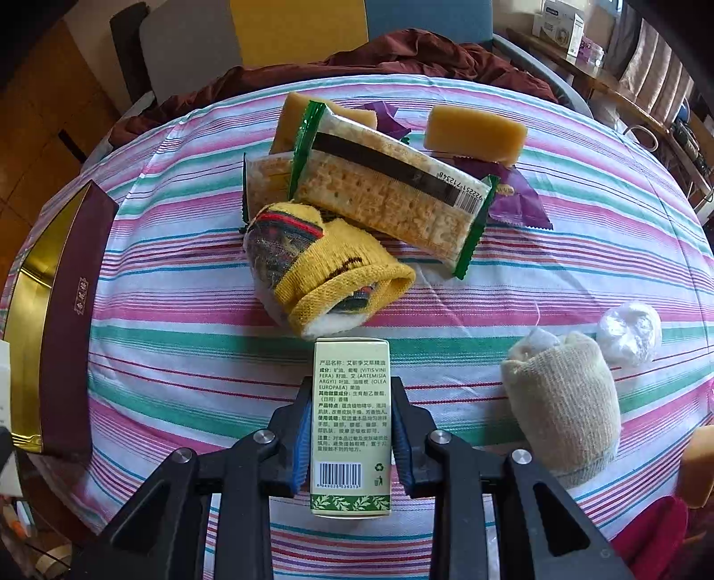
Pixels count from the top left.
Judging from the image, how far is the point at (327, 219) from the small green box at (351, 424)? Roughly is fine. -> 0.10 m
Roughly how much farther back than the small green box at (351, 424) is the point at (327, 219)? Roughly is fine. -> 0.04 m
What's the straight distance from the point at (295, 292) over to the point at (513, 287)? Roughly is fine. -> 0.13 m
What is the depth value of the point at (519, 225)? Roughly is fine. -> 0.14 m
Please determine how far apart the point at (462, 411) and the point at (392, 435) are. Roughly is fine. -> 0.05 m
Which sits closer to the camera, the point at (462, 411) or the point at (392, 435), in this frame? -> the point at (392, 435)
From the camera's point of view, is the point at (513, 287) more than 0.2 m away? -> no
